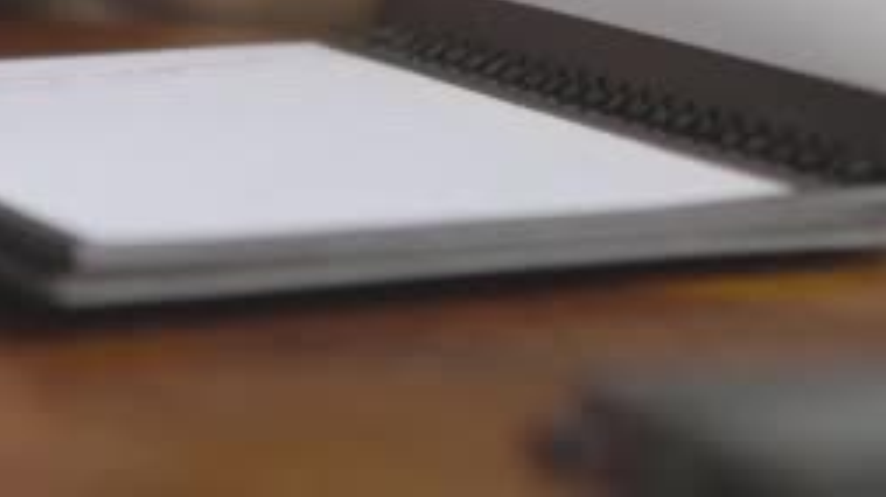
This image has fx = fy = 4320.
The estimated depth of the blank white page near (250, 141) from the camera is 739 millimetres.
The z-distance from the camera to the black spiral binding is 787 millimetres.
